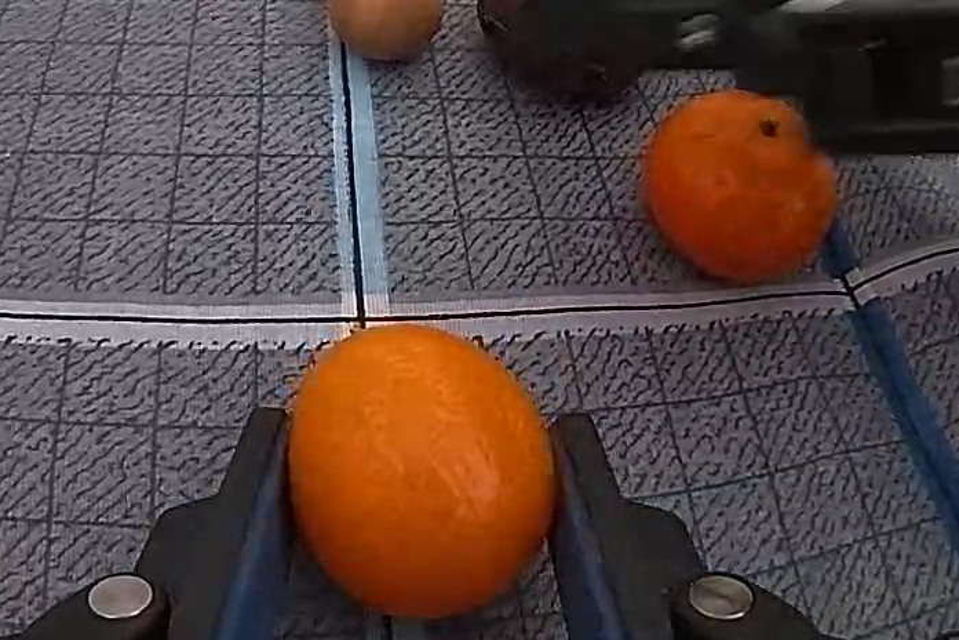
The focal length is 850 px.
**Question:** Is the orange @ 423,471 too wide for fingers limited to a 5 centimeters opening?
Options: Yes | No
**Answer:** No

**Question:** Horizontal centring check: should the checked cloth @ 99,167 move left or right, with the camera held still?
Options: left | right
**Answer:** right

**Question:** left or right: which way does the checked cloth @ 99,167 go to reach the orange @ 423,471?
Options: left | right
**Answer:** right

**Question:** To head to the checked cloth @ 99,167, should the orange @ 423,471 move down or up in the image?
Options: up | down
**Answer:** up

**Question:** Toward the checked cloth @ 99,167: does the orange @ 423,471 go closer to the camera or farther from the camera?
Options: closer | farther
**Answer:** farther

